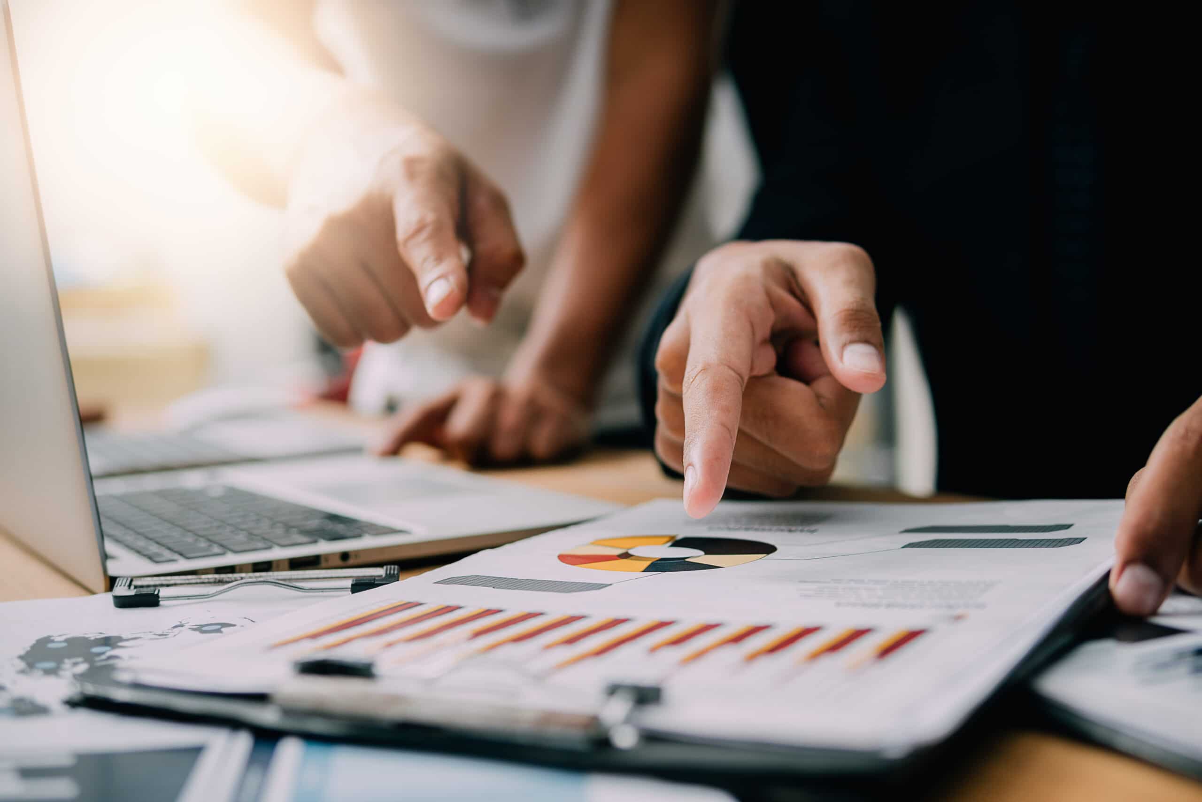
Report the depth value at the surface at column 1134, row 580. About 30.9 centimeters.
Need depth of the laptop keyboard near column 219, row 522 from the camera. About 49.7 centimeters.
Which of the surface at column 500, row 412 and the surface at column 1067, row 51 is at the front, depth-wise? The surface at column 1067, row 51.
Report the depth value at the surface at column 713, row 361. About 41.7 centimeters.
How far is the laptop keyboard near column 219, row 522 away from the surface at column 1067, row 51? About 46.7 centimeters.
